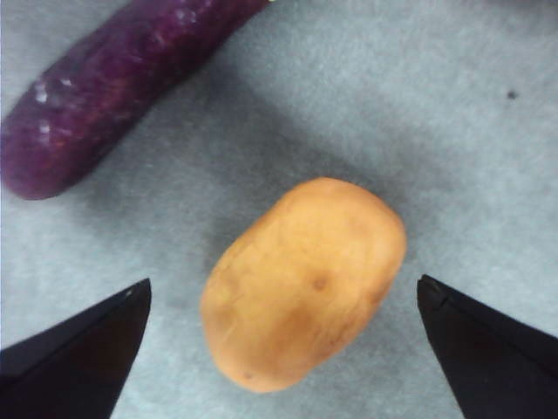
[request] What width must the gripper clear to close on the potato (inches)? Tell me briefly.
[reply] Around 2.1 inches across.
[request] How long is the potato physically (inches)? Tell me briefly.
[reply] It's 3.5 inches long.
